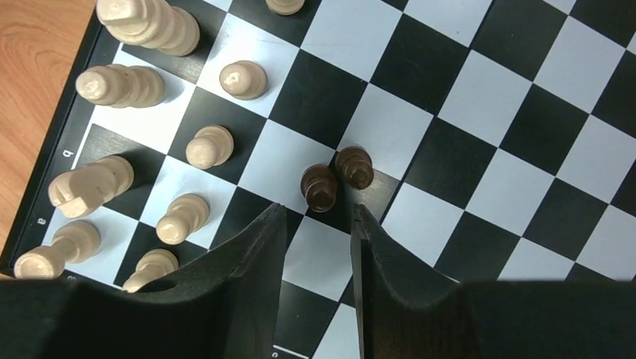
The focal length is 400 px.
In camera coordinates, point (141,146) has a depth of 16.6 centimetres.
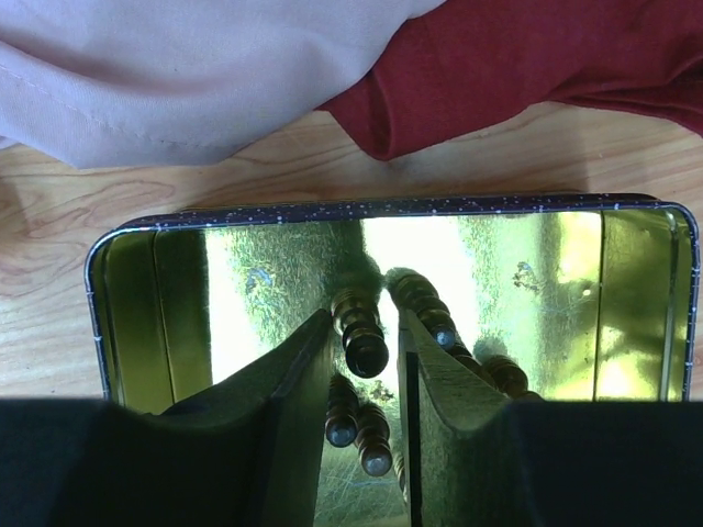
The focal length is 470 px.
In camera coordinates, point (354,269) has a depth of 17.5 centimetres.
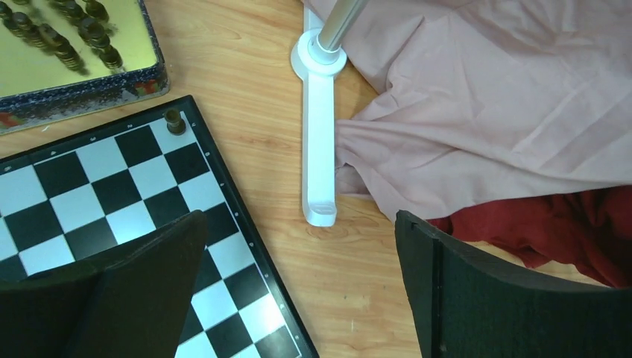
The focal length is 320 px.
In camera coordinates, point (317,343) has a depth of 31.4 centimetres.
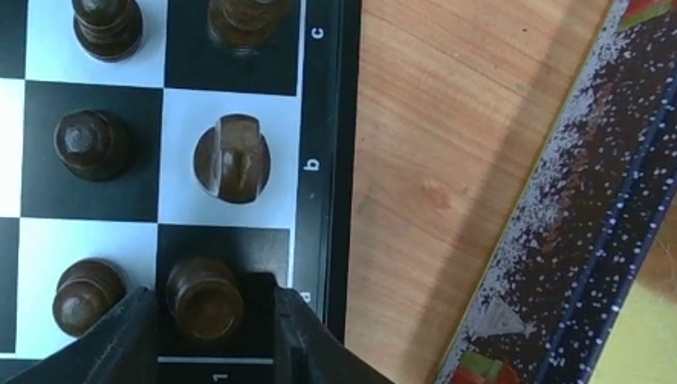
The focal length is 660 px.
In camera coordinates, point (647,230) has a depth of 13.8 centimetres.
